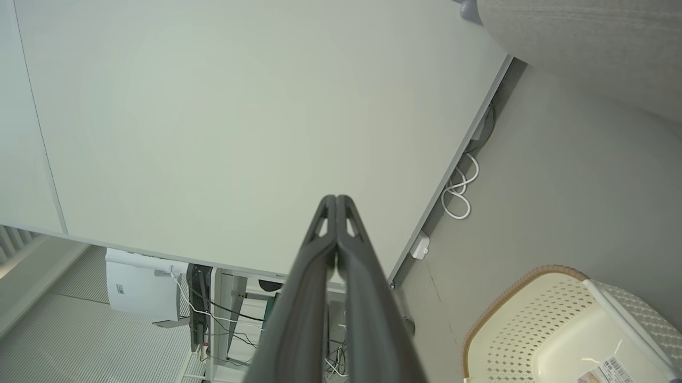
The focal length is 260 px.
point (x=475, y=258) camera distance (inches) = 27.9
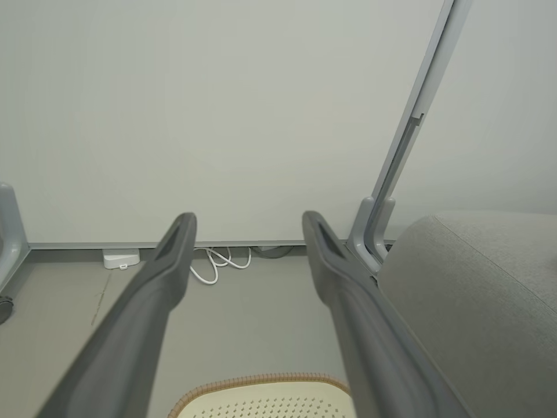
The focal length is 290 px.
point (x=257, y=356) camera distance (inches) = 24.4
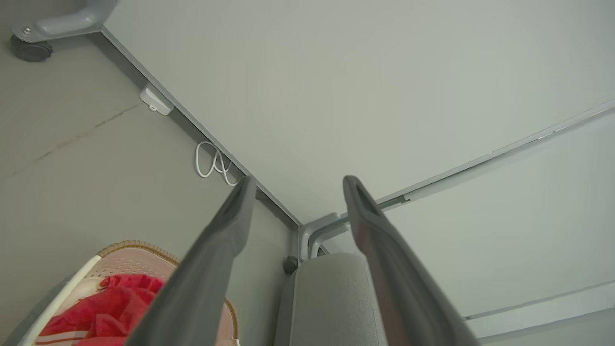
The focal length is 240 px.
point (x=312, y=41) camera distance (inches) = 23.1
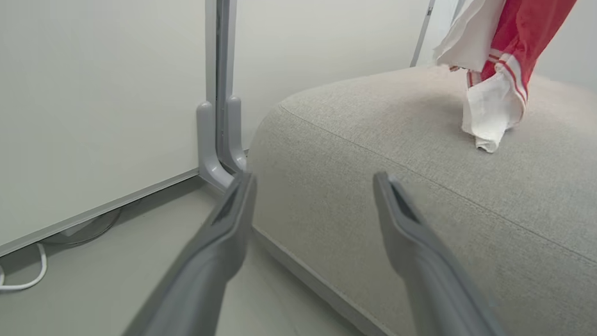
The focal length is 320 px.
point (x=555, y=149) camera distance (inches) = 15.0
